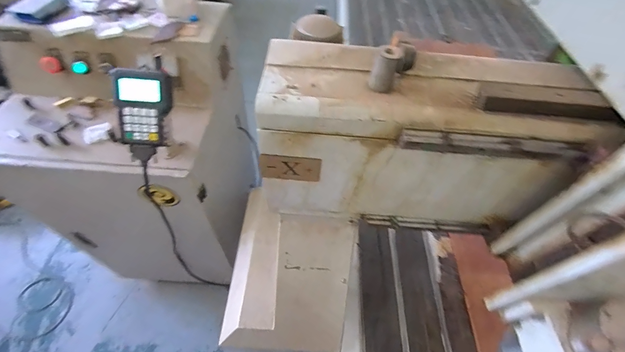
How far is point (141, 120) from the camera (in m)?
0.568
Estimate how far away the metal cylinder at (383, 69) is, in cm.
33.0
